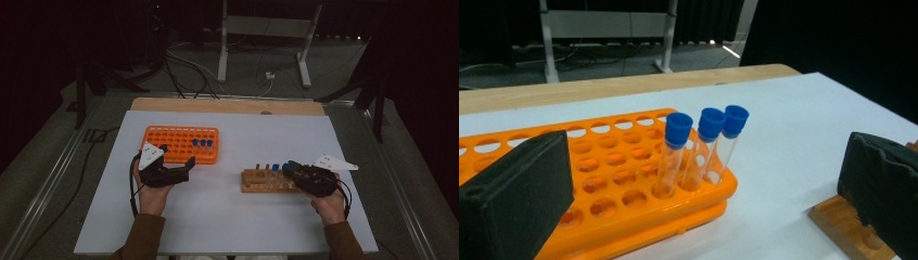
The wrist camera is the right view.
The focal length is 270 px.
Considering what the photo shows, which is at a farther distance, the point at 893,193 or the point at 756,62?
the point at 756,62

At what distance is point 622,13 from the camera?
1613mm

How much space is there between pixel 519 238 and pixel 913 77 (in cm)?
117.3

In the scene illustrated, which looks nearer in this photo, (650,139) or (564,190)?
(564,190)

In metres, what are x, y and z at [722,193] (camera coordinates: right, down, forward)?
(0.027, 0.051, 0.221)

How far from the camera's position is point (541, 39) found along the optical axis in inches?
76.47

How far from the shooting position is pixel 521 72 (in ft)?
5.381

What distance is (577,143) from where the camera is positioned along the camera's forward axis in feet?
0.764

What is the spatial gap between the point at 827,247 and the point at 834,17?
119.0 centimetres

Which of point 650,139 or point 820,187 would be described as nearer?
point 650,139

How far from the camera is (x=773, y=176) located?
1.036ft

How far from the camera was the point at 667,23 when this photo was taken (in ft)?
5.735

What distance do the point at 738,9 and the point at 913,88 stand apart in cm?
189.6

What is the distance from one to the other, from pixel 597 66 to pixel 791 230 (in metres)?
1.824

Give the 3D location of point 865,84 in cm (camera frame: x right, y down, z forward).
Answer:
(68.2, -17.4, 107.0)

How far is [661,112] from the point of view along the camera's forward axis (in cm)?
29.3

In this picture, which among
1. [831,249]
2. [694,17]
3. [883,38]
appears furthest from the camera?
[694,17]

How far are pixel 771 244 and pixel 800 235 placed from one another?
34 mm

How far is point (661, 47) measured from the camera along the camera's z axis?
233.4cm

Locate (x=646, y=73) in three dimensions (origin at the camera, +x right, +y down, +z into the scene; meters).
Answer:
(-0.291, -0.393, 1.895)

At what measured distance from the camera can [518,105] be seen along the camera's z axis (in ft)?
1.205

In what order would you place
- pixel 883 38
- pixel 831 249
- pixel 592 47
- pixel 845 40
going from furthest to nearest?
pixel 592 47 → pixel 845 40 → pixel 883 38 → pixel 831 249

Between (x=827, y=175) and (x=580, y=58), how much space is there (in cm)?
191.8
